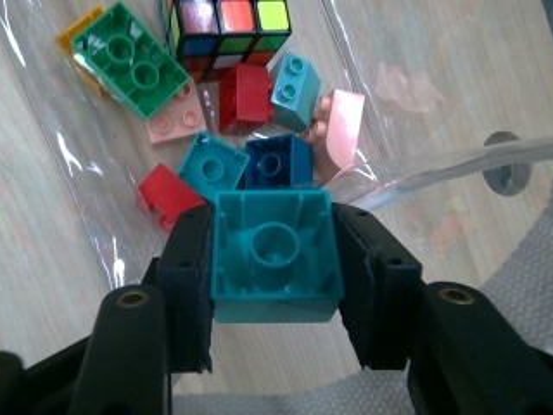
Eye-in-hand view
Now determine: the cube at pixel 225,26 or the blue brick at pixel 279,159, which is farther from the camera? the blue brick
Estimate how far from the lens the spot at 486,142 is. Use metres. about 0.299 metres
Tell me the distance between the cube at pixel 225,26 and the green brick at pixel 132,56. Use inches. about 1.8 inches
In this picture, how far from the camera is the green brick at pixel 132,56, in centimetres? about 17.3 centimetres
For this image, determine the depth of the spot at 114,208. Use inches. about 8.1 inches
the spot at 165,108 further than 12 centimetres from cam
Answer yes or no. yes
